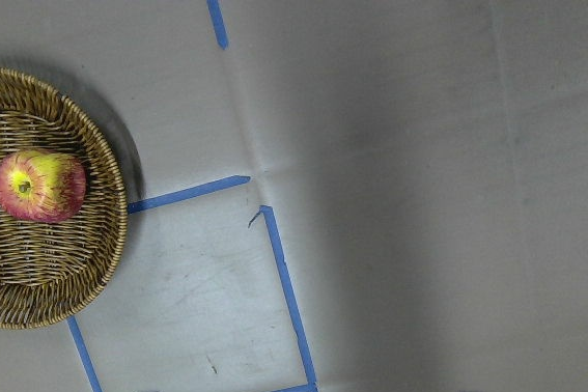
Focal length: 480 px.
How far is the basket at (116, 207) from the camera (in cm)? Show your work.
Real size ≈ 24.2 cm
Edge pixels: (25, 74), (25, 328)
Size in the image = 328 − 74 = 254 px
Depth = focal length × real size ÷ size in the image = 480 × 24.2 ÷ 254 = 45.7 cm
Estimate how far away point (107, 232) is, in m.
0.477
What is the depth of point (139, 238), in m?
0.492
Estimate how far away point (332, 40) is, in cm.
43.7
